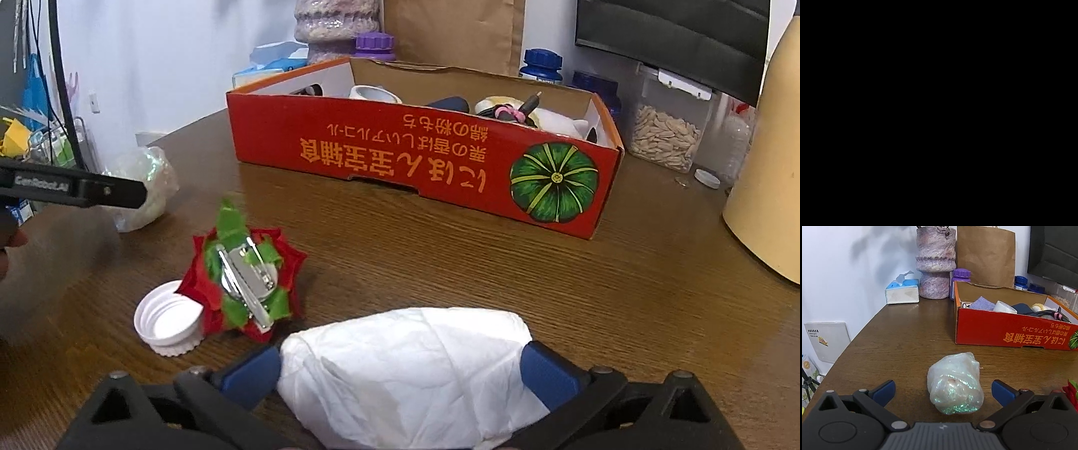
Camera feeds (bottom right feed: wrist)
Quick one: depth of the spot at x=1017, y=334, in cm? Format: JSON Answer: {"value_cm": 24.6}
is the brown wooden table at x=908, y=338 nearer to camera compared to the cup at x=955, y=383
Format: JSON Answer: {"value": false}
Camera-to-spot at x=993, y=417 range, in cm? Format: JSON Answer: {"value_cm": 6.3}
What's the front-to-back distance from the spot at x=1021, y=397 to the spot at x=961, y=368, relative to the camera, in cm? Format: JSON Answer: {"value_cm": 6.2}
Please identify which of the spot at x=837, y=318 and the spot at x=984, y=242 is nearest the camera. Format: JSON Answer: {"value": "spot at x=984, y=242"}
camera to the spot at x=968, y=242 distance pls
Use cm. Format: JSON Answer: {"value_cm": 42.0}
